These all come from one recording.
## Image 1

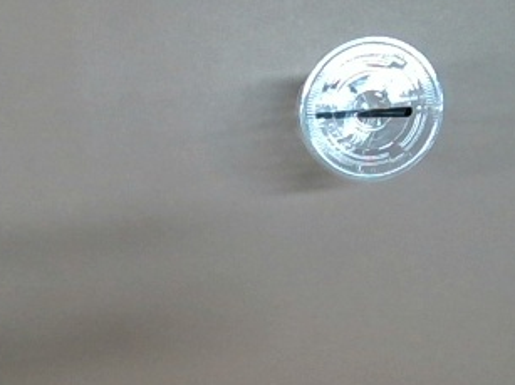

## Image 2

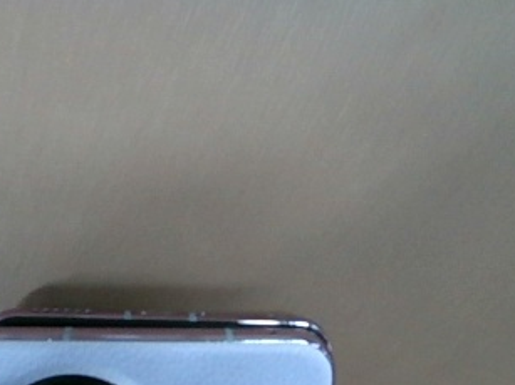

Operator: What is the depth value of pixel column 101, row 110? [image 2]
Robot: 135 mm.
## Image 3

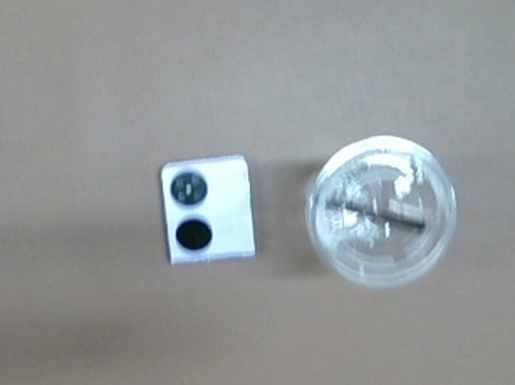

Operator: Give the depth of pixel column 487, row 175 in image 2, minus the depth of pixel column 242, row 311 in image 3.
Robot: -427 mm.
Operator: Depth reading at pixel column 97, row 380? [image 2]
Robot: 121 mm.
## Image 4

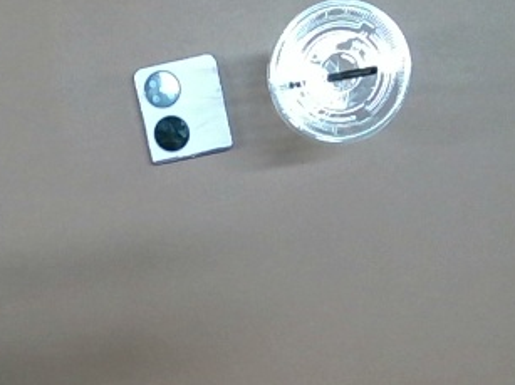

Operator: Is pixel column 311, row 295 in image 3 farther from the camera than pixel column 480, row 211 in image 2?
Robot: Yes.
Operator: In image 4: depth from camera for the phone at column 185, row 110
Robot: 594 mm.
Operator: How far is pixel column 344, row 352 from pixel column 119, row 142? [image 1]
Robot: 290 mm.
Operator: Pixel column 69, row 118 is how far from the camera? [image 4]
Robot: 589 mm.
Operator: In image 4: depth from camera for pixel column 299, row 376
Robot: 625 mm.
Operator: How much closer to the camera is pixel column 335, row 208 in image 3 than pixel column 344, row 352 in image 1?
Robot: 172 mm.
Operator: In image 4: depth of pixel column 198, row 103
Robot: 595 mm.
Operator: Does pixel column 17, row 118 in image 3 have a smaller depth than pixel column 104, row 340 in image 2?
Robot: No.
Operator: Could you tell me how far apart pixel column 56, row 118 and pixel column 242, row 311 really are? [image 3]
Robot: 236 mm.
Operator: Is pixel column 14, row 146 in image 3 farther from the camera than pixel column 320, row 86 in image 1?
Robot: Yes.
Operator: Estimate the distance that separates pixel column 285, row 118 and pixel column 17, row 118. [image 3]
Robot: 231 mm.
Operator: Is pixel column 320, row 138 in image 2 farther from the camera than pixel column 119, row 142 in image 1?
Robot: No.
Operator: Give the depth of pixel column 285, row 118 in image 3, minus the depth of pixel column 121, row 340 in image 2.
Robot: 447 mm.
